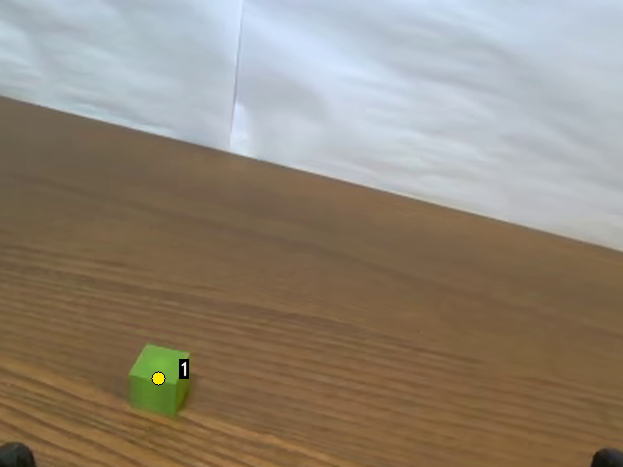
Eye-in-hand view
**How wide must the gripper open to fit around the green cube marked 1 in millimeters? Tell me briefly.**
Somewhere near 33 millimetres.

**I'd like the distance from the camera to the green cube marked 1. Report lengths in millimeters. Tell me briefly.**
I'd say 305 millimetres.

